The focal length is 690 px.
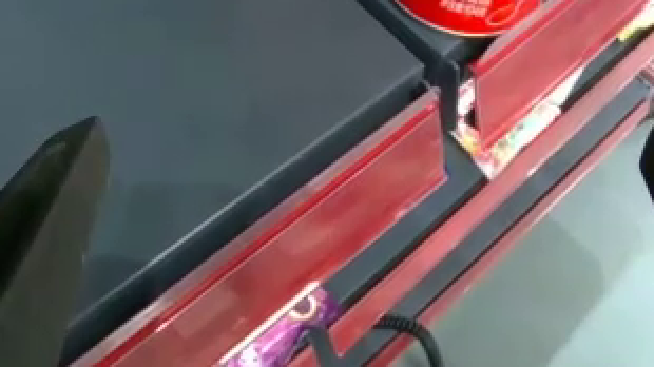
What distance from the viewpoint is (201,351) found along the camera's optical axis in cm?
21.9

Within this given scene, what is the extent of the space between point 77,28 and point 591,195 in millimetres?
1195

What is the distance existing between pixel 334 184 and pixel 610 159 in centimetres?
122.2

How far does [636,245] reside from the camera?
4.129ft

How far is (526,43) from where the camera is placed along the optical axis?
0.26 meters

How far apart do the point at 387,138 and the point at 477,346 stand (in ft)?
3.19

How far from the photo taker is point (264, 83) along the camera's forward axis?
234mm

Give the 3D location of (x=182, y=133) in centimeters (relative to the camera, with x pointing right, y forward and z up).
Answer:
(-4.6, 22.2, 1.6)

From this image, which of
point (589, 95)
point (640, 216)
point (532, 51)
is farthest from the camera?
point (640, 216)

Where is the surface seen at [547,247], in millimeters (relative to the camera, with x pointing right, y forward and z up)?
(391, 1226, -116)

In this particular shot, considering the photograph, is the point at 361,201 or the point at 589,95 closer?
the point at 361,201

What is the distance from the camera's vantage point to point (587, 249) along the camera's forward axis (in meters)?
1.24

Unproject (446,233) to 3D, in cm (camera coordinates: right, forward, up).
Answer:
(11.7, 67.9, -5.0)

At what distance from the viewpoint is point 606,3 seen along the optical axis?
28.6 centimetres

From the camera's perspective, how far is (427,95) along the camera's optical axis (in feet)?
0.76

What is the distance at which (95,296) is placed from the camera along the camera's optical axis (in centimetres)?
19.6

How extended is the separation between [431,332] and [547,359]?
206mm

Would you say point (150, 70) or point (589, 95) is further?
point (589, 95)

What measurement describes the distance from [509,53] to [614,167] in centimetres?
116.3

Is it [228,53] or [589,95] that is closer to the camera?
[228,53]

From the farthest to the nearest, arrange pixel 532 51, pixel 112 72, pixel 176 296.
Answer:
pixel 532 51
pixel 112 72
pixel 176 296

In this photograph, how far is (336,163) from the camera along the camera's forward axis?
22.1 centimetres

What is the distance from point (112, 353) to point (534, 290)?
109.0 cm
